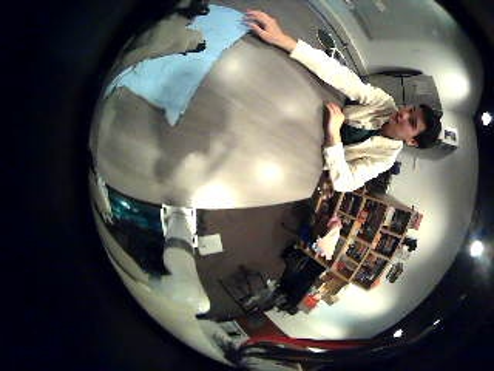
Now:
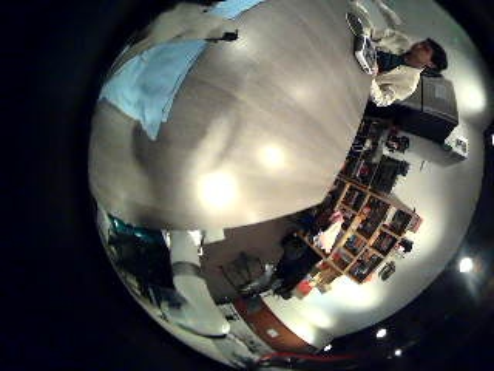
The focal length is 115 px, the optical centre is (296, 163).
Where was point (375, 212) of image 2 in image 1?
[374, 215]
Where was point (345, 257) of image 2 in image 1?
[348, 265]
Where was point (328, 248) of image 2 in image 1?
[328, 254]
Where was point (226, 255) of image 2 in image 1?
[225, 269]
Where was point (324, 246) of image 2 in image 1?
[324, 253]
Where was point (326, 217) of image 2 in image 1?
[324, 224]
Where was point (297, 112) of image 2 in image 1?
[279, 115]
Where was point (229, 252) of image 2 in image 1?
[228, 265]
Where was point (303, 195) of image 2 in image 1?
[291, 187]
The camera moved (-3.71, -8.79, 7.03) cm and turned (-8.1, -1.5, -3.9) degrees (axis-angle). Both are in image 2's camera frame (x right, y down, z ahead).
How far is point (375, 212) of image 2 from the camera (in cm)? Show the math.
Same point in image 1: (374, 215)
Lens distortion: too large to triangulate
Depth by eye ≈ 155.5 cm
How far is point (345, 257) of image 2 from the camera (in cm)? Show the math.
Same point in image 1: (348, 265)
Lens distortion: too large to triangulate
Depth by eye ≈ 169.9 cm
